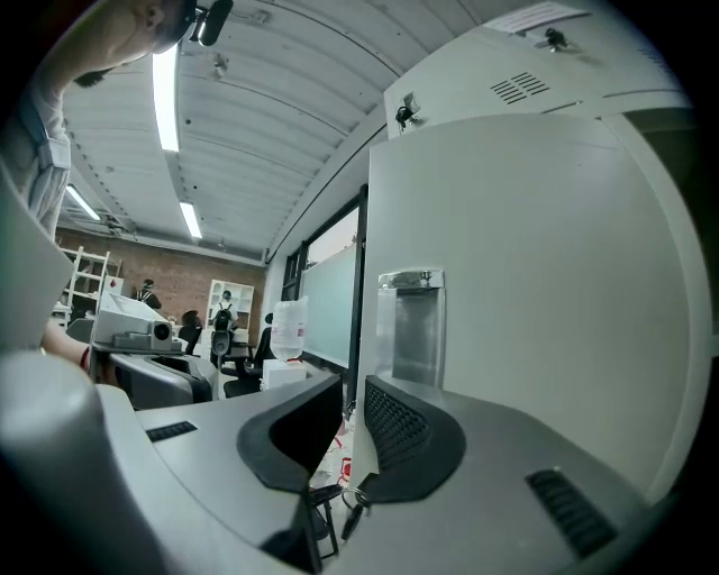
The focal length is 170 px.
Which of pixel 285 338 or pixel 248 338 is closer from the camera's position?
pixel 285 338

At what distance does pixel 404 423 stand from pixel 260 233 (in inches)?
156.67

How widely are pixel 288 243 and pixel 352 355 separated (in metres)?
2.775

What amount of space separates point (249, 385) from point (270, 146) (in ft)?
8.350

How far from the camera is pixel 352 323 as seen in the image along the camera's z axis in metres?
1.387

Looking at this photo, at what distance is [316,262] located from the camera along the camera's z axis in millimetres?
2617

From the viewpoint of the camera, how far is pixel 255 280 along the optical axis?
157.95 inches

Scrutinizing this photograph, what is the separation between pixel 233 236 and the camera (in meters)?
3.269

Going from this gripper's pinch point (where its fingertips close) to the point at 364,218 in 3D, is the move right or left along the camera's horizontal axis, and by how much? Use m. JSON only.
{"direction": "right", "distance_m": 0.093}

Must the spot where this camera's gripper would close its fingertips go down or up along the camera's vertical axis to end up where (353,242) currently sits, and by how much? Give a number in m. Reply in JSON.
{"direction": "up", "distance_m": 0.606}

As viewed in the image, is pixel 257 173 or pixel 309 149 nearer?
pixel 309 149

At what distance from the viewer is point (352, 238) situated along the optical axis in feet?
6.171

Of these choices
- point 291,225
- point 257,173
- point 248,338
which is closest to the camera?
point 257,173

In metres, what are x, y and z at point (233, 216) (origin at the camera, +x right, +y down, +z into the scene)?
(-2.218, -1.368, 2.544)

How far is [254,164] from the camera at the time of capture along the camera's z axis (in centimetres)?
157.5

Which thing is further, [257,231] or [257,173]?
[257,231]

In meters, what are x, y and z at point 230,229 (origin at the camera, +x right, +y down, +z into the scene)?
(-2.606, -1.296, 2.976)

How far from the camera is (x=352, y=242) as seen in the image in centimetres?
186.7

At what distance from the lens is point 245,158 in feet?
4.816

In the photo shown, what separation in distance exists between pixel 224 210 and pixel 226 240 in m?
1.299

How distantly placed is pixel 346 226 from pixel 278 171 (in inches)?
44.19

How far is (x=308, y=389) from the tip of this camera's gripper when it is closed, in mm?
32

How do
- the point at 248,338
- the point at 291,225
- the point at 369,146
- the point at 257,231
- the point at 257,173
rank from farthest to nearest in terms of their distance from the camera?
the point at 248,338, the point at 257,231, the point at 291,225, the point at 257,173, the point at 369,146

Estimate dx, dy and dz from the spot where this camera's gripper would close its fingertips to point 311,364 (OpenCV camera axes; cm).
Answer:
(-61.1, 98.0, 215.2)

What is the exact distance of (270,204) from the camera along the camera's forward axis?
2.390 meters

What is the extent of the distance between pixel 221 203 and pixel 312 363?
9.577ft

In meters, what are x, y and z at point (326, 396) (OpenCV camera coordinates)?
(-0.016, 0.057, 0.083)
